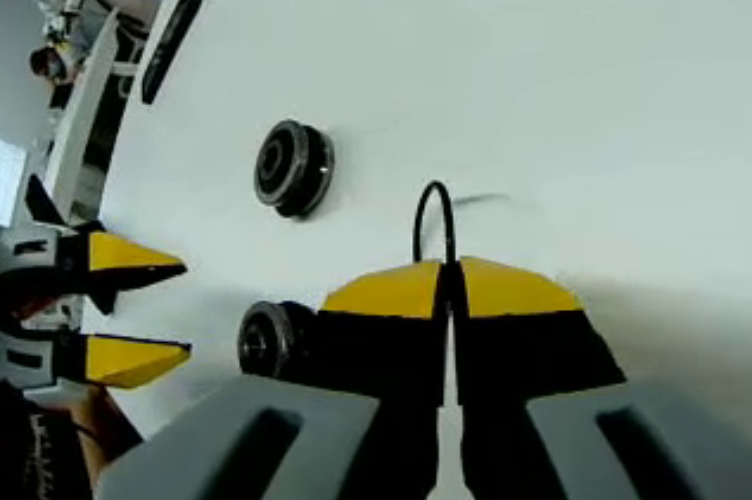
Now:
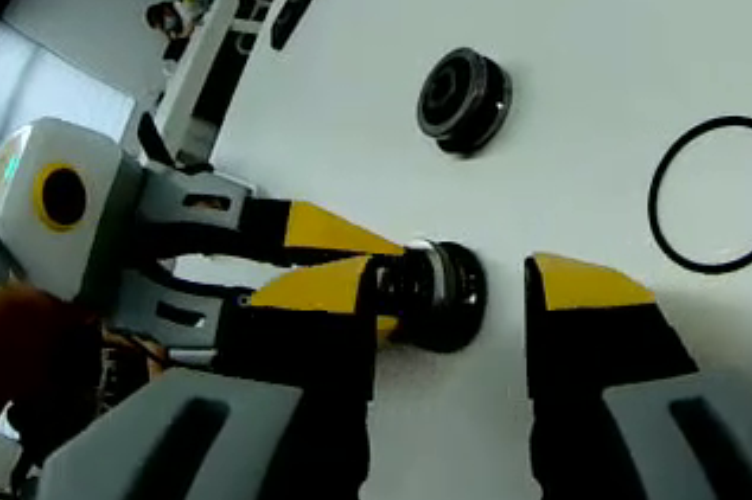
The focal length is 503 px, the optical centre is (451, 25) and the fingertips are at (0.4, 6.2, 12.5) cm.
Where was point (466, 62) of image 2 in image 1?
[290, 134]
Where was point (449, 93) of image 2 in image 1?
[277, 164]
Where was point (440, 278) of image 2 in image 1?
[281, 335]
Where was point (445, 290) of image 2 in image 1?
[286, 346]
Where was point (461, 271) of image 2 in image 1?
[296, 328]
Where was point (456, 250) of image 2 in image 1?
[294, 308]
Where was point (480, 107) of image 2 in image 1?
[305, 175]
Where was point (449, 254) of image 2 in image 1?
[287, 313]
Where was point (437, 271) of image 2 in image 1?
[279, 329]
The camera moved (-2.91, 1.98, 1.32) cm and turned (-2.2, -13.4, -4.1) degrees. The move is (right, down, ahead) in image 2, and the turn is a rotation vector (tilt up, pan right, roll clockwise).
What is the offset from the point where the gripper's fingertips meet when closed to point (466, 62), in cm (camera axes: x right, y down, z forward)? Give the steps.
Match in image 1: (290, 134)
Lens distortion: too large to triangulate
Estimated depth ≈ 20.6 cm
Right of the camera = (x - centre x) · depth / focal length = (466 - 451) · 20.6 / 503 = 0.6 cm
Down from the camera = (y - centre y) · depth / focal length = (62 - 25) · 20.6 / 503 = 1.5 cm
Offset = (right, down, depth) - fingertips = (0.6, 1.5, 20.6) - (0.4, 6.2, 12.5) = (0.2, -4.7, 8.1) cm
If I closed now, would that point be between the fingertips? no
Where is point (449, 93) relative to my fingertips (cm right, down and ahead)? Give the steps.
Match in image 1: (277, 164)
Lens distortion: too large to triangulate
Estimated depth ≈ 20.1 cm
Right of the camera = (x - centre x) · depth / focal length = (449 - 451) · 20.1 / 503 = -0.1 cm
Down from the camera = (y - centre y) · depth / focal length = (93 - 25) · 20.1 / 503 = 2.7 cm
Offset = (right, down, depth) - fingertips = (-0.1, 2.7, 20.1) - (0.4, 6.2, 12.5) = (-0.5, -3.5, 7.6) cm
If I closed now, would that point be between the fingertips? no
